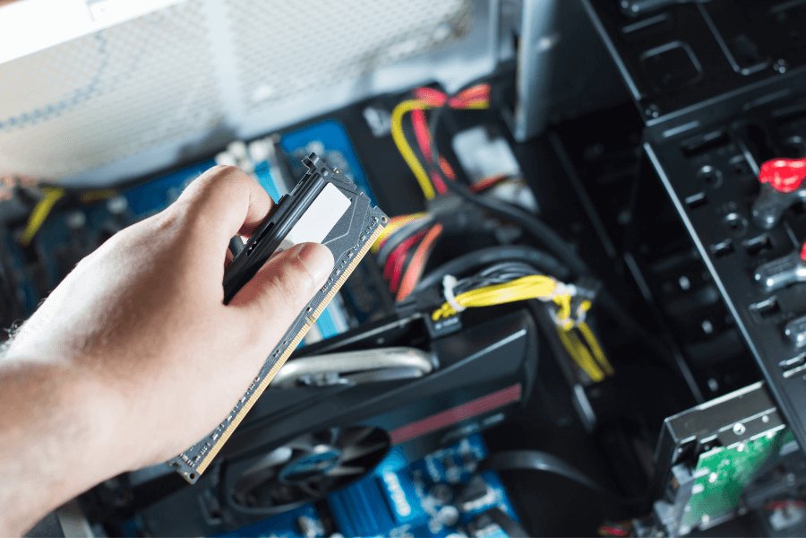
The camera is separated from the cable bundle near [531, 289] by 45 centimeters.
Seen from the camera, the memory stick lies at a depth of 39 centimeters.
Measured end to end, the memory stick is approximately 14 centimeters.
